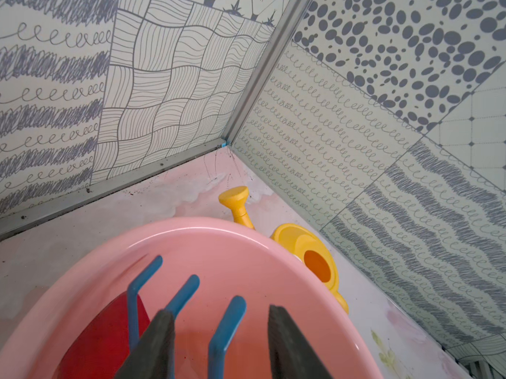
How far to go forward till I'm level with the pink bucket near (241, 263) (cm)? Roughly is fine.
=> Still 9 cm.
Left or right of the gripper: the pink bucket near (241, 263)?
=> Pretty sure it's right.
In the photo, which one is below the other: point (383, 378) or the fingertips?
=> Point (383, 378) appears below the fingertips in the photo.
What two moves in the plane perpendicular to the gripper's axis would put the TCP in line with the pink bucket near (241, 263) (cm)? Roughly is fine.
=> It's 2 cm to the right and 6 cm down in the gripper's frame.
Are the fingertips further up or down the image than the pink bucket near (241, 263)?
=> In the image, the fingertips appear further down.
